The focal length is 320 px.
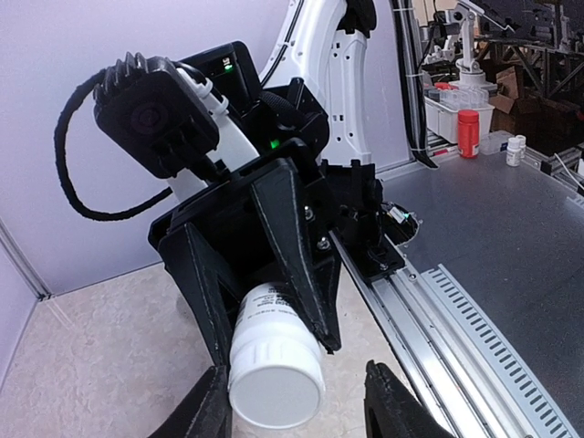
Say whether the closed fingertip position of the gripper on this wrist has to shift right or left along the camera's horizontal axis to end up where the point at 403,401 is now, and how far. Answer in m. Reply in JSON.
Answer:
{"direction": "right", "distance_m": 0.026}

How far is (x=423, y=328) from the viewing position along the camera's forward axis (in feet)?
1.198

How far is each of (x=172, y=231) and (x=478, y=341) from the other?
358 mm

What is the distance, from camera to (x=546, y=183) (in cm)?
52.6

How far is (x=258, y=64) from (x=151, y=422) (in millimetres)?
608

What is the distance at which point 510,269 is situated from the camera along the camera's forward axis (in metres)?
0.393

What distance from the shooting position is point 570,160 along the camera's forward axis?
53.7 centimetres

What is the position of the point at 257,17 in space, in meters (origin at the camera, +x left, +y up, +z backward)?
(0.065, 0.371, -0.512)

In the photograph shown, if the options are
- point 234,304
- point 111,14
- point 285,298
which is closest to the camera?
point 285,298

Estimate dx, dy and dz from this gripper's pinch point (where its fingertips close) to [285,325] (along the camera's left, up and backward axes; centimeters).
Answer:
(0.4, 1.7, -0.5)

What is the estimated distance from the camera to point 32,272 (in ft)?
2.087

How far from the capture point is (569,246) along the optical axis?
38.3 centimetres

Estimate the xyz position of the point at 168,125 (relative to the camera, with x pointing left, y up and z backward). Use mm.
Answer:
(49, 37, -116)

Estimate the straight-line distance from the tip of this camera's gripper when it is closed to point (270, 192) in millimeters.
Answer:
77

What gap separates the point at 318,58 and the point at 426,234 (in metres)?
0.339

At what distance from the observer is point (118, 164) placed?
0.589 meters

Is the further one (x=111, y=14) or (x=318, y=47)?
(x=111, y=14)

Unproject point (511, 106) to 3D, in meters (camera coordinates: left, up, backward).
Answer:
(-1.874, 0.971, -2.212)

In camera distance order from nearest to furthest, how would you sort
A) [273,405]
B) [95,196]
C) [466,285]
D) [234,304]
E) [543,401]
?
1. [273,405]
2. [234,304]
3. [543,401]
4. [466,285]
5. [95,196]

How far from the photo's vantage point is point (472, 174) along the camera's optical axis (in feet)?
2.036

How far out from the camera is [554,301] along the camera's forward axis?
0.323m

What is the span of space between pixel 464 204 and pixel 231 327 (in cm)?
54.7

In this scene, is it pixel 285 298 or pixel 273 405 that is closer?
pixel 273 405

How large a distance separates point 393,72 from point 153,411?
0.749 metres

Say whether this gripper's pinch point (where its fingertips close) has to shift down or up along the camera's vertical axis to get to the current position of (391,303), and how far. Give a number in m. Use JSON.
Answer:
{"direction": "down", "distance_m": 0.063}

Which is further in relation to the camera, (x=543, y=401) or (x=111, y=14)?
(x=111, y=14)

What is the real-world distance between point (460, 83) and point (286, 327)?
4.450ft
